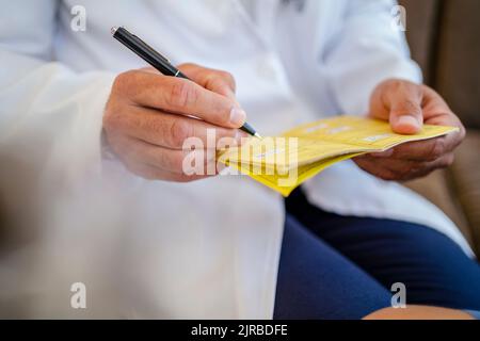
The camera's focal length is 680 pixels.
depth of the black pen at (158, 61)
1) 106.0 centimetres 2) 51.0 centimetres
2) 51.0 centimetres
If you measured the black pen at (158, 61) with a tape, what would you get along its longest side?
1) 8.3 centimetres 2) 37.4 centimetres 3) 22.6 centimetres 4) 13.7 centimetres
4) 13.7 centimetres
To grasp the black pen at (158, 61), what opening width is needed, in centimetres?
1.0 centimetres.
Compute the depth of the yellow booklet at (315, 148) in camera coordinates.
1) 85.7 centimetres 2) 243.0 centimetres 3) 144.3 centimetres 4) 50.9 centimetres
4) 50.9 centimetres
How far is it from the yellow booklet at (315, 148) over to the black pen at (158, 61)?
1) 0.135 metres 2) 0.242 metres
1) 0.135 metres
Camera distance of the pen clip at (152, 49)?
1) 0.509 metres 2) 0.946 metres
1) 0.509 metres
